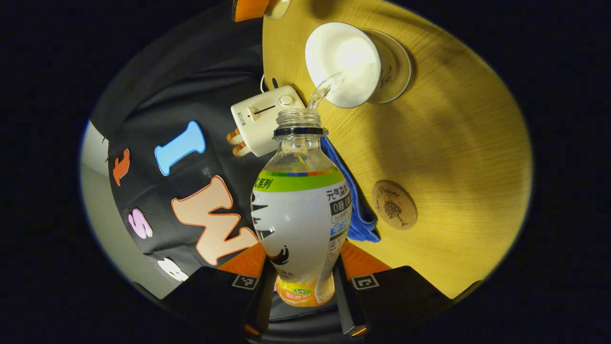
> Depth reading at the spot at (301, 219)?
It's about 7.2 centimeters away.
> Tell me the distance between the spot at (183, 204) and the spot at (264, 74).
Just about 86.0 centimeters.
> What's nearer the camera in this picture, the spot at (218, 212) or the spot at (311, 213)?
The spot at (311, 213), by the look of it.
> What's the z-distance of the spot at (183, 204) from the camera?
60.2 centimeters from the camera.
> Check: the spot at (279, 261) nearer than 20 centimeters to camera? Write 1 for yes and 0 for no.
1
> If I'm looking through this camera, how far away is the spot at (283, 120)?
That's 9.0 centimeters.
